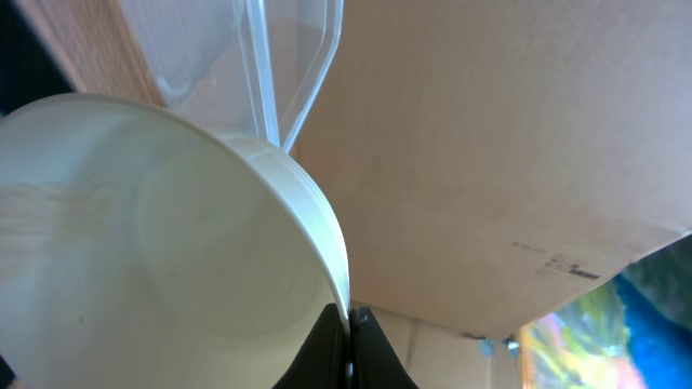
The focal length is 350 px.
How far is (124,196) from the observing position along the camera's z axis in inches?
4.83

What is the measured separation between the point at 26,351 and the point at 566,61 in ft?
1.90

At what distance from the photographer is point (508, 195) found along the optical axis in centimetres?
69.1

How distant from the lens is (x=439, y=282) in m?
1.05

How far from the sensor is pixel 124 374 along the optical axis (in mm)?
114

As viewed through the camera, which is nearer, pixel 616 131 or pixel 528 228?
pixel 616 131

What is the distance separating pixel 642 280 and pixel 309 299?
6.023 feet

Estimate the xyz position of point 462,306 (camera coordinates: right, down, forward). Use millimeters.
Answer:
(371, 358, 1131)

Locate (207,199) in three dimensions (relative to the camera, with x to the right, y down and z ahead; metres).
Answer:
(-0.050, 0.001, 0.126)

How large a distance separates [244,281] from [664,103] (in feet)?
1.98

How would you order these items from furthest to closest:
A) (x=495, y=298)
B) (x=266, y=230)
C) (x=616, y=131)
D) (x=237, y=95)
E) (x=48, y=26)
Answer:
(x=495, y=298)
(x=616, y=131)
(x=237, y=95)
(x=48, y=26)
(x=266, y=230)

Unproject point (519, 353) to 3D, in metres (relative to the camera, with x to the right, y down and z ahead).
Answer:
(0.630, 0.580, 1.275)

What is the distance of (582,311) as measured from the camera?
1358mm

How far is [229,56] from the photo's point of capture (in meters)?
0.35

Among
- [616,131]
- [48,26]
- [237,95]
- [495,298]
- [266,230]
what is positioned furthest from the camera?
[495,298]

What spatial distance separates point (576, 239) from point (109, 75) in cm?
83.8

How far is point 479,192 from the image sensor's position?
0.71 meters

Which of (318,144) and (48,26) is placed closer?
(48,26)

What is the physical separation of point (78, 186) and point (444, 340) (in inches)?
53.87

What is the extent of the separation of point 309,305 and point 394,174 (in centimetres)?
62.4

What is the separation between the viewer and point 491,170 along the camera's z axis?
653mm

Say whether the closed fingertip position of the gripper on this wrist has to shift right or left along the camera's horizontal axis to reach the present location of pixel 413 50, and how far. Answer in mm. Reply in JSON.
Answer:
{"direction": "right", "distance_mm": 98}

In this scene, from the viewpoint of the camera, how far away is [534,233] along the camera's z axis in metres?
0.76

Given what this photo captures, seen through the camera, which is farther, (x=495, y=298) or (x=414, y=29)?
(x=495, y=298)

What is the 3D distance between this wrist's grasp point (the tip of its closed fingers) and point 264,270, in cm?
4.4

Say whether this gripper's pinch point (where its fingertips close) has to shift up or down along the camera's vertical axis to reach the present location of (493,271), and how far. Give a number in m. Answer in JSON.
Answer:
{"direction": "down", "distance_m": 0.168}

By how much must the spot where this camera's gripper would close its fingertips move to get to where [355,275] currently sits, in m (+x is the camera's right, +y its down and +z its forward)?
(0.027, 0.231, 1.075)
